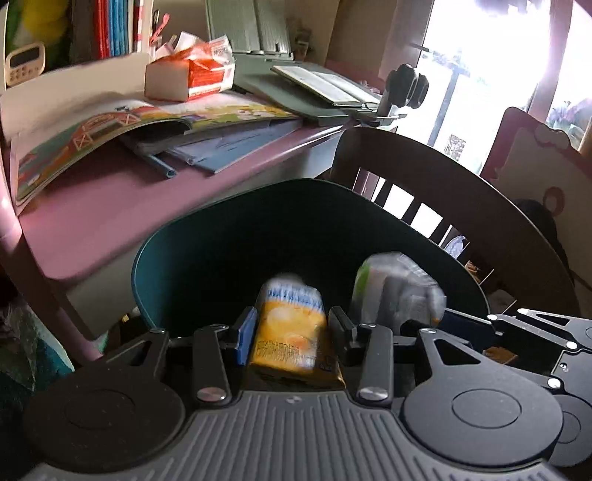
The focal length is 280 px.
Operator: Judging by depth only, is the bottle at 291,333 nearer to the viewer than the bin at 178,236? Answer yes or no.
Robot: Yes.
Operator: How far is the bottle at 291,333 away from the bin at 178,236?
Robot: 11.6cm.
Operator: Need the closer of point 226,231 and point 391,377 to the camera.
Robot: Point 391,377.
